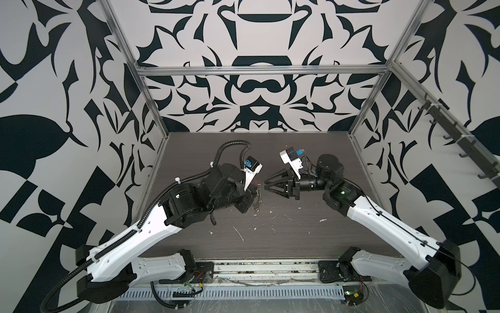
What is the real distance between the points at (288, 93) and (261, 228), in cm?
70.5
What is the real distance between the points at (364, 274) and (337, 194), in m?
0.297
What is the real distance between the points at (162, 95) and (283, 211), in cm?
87.6
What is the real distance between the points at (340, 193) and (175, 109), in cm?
98.4
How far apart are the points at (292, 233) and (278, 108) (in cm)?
67.5
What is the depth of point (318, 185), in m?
0.587
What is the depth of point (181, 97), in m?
1.081
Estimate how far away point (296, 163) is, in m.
0.586
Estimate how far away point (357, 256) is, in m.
0.639
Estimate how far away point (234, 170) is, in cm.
45.2
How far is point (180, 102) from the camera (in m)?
1.107
